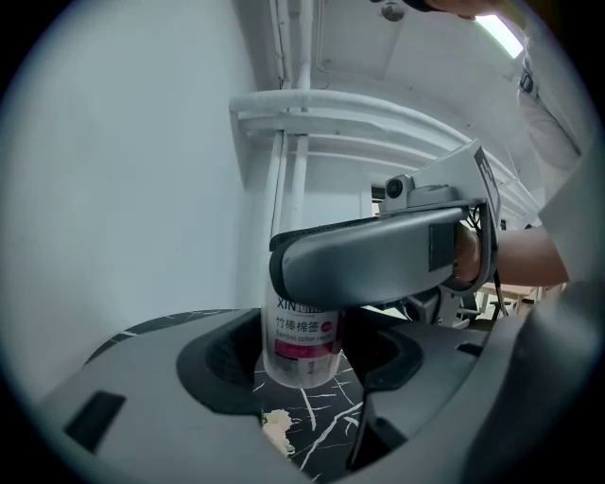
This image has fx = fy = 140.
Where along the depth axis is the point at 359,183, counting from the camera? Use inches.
48.8 inches
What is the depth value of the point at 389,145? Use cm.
111.2 centimetres
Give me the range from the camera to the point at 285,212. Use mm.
1049 millimetres
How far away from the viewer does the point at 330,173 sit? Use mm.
1236 millimetres
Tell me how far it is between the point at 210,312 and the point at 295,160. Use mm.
1201 millimetres
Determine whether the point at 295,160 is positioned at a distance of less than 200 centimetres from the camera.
Yep
